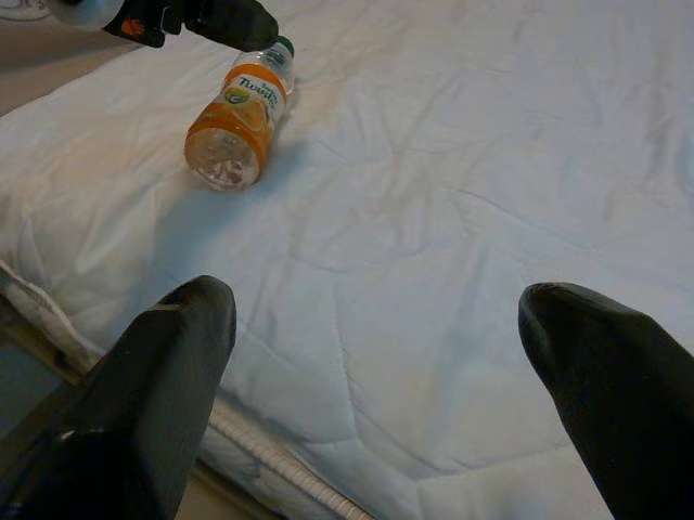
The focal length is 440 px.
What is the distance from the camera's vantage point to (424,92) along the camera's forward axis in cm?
40.2

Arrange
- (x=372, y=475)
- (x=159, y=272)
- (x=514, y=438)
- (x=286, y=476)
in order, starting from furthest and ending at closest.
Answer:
(x=159, y=272) > (x=286, y=476) > (x=372, y=475) > (x=514, y=438)

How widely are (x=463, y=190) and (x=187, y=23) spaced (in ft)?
0.66

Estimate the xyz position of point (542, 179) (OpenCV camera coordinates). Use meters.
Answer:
(0.134, -0.055, 0.301)

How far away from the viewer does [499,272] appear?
255 mm

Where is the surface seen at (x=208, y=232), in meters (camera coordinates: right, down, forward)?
(-0.103, -0.020, 0.324)

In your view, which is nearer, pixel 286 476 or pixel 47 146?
pixel 286 476

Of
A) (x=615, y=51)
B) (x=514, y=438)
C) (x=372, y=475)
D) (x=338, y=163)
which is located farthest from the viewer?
(x=615, y=51)

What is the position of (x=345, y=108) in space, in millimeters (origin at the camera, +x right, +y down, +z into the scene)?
(-2, -140, 404)

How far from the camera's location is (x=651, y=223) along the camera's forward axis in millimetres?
260

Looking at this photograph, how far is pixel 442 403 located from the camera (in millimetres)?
223

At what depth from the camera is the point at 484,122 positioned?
14.06 inches

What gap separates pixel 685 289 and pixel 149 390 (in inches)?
10.40

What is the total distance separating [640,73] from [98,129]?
1.693 ft

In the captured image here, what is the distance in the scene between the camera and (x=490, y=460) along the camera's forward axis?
0.675 feet

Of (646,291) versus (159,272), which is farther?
(159,272)

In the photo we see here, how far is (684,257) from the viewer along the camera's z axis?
24.1 centimetres

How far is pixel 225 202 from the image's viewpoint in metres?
0.34

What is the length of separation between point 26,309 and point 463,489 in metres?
0.43

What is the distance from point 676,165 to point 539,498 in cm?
23.7

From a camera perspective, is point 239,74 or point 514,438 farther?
point 239,74

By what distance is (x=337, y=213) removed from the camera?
1.018ft

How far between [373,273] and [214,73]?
1.182 feet
